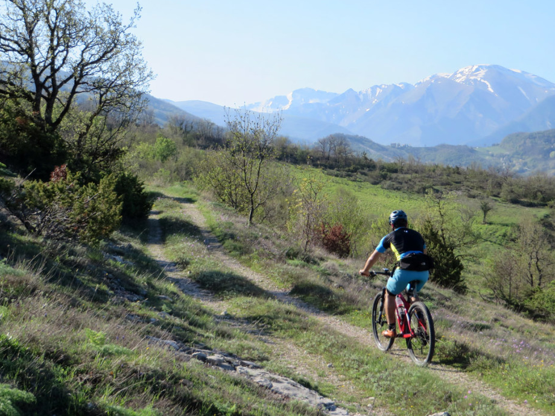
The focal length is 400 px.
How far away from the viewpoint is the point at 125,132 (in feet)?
87.2

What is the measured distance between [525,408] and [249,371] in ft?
13.2

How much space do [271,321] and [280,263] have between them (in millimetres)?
6019

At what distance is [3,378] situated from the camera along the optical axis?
2.97 metres

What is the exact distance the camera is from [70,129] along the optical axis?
93.0 feet

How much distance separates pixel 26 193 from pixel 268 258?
918 cm

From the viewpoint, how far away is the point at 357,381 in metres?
6.90

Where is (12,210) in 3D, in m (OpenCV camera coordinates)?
(-6.26, 0.05, 9.59)

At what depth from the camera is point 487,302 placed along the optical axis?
1415 inches

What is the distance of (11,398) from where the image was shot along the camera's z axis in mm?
2733

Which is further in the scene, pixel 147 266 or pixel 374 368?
pixel 147 266

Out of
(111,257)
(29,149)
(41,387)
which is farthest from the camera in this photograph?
(29,149)

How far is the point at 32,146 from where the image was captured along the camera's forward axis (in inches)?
772

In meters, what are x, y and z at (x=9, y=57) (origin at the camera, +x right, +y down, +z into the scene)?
(-13.87, -7.79, 20.87)

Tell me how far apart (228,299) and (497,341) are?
724cm

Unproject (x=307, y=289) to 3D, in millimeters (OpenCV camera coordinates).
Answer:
(983, 2681, 13226)

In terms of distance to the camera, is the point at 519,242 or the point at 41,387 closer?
the point at 41,387

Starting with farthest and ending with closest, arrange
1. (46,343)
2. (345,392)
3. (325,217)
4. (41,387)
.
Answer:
(325,217) → (345,392) → (46,343) → (41,387)

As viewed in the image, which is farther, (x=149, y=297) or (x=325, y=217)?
(x=325, y=217)

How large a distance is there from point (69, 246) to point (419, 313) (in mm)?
7807

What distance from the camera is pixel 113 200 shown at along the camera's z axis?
14.5 metres

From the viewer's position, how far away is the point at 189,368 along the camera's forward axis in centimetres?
472

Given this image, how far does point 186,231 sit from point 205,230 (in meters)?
1.13
